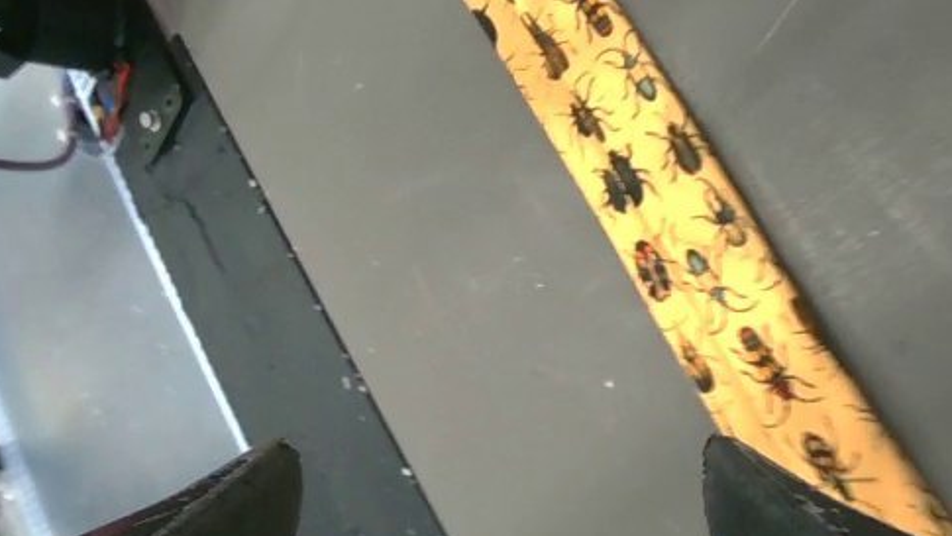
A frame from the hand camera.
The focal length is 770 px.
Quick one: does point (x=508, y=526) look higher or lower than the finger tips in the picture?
Point (x=508, y=526) is lower in the picture.
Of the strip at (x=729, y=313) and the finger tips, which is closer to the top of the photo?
The strip at (x=729, y=313) is nearer the top of the photo than the finger tips.
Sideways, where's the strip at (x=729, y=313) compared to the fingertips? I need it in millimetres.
Close to 82 mm to the right.
